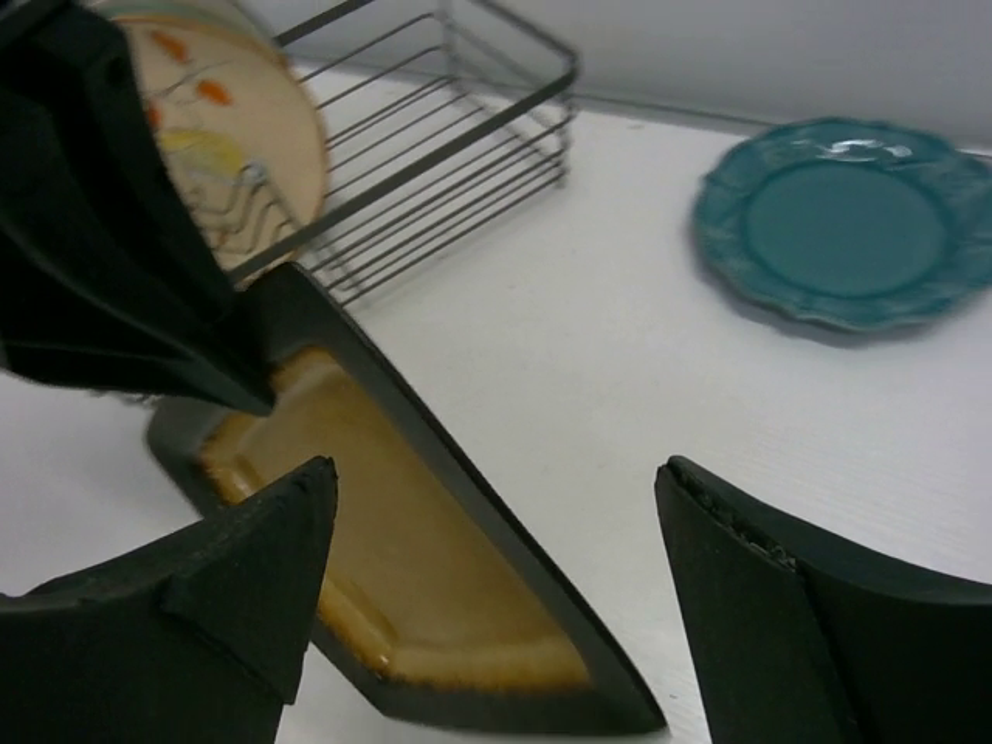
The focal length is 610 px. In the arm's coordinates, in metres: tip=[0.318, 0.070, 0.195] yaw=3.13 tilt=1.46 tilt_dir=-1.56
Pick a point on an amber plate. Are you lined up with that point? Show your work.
Amber plate: at (456, 626)
Spot straight below the gripper: (528, 540)
Error right in the picture ≈ -0.043 m
Error up in the picture ≈ -0.006 m
Picture right, in the arm's axes = (cos(yaw), sin(yaw)) = (cos(3.13), sin(3.13)) = (-1.000, 0.012)
Picture up, in the arm's axes = (-sin(yaw), cos(yaw)) = (-0.012, -1.000)
Move = error right × picture right + error up × picture up = -0.043 × (-1.000, 0.012) + (-0.006) × (-0.012, -1.000) = (0.043, 0.005) m
Goal = tip + move = (0.318, 0.070) + (0.043, 0.005) = (0.361, 0.075) m
Length of the move = √(0.043² + 0.005²) = 0.043 m
Lined up (within 0.02 m)? 0.043 ≥ 0.02, so no
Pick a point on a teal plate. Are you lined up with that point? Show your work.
Teal plate: at (845, 223)
Spot straight below the gripper: (528, 540)
Error right in the picture ≈ 0.210 m
Error up in the picture ≈ 0.262 m
Picture right, in the arm's axes = (cos(yaw), sin(yaw)) = (cos(3.13), sin(3.13)) = (-1.000, 0.012)
Picture up, in the arm's axes = (-sin(yaw), cos(yaw)) = (-0.012, -1.000)
Move = error right × picture right + error up × picture up = 0.210 × (-1.000, 0.012) + 0.262 × (-0.012, -1.000) = (-0.213, -0.259) m
Goal = tip + move = (0.318, 0.070) + (-0.213, -0.259) = (0.105, -0.189) m
Length of the move = √((-0.213)² + (-0.259)²) = 0.335 m
Lined up (within 0.02 m)? 0.335 ≥ 0.02, so no
